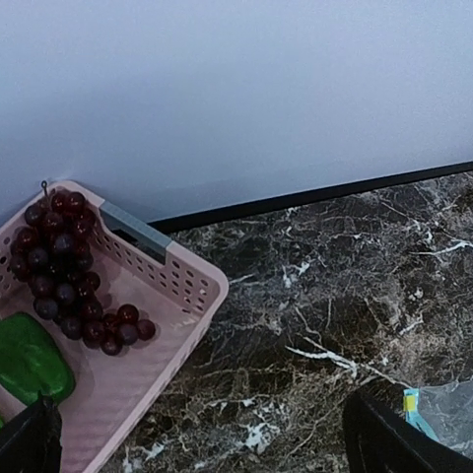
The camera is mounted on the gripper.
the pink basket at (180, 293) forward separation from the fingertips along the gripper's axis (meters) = 0.208
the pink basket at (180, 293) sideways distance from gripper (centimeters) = left by 1.8
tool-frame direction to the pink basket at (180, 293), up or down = down
